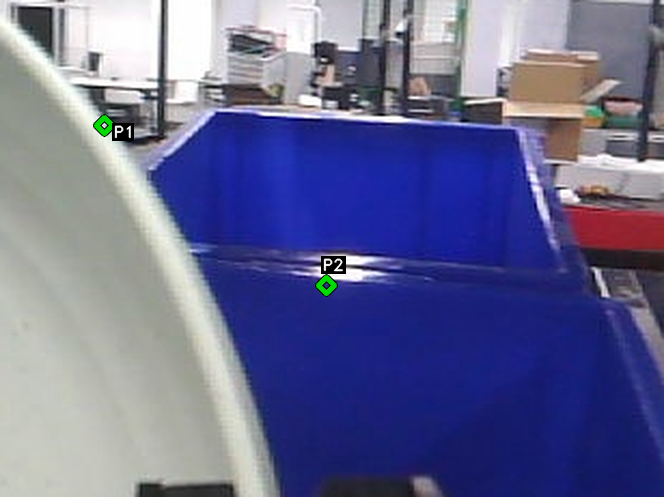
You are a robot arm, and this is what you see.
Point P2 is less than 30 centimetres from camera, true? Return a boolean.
False
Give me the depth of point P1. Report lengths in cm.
13.6
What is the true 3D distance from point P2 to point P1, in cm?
53.8
